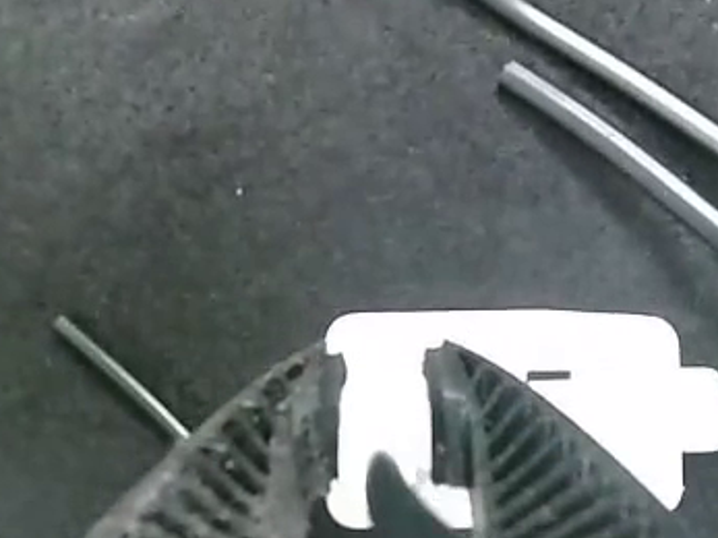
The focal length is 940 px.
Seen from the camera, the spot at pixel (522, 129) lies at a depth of 147 mm.
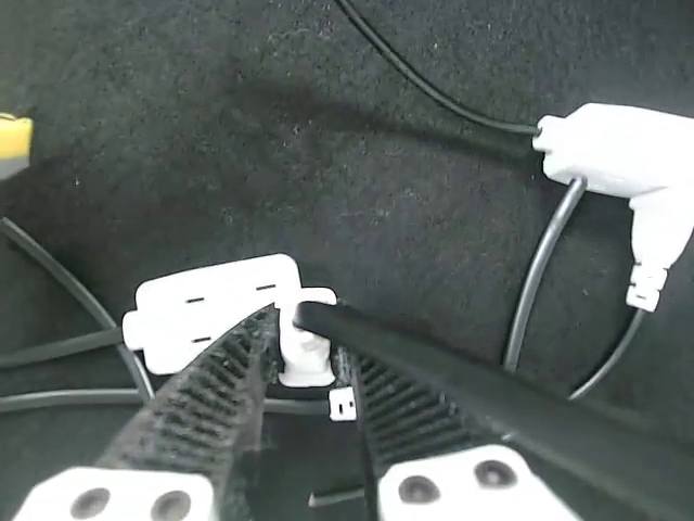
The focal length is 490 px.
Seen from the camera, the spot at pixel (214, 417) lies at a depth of 92 mm.
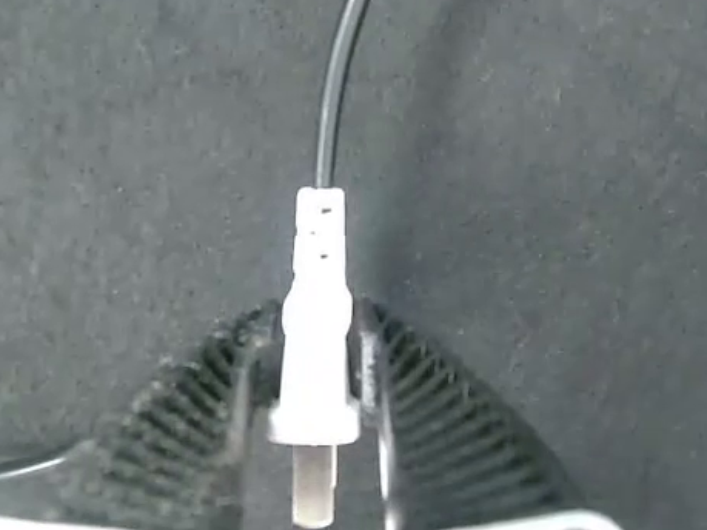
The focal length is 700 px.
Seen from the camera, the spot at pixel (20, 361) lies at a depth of 153 mm.
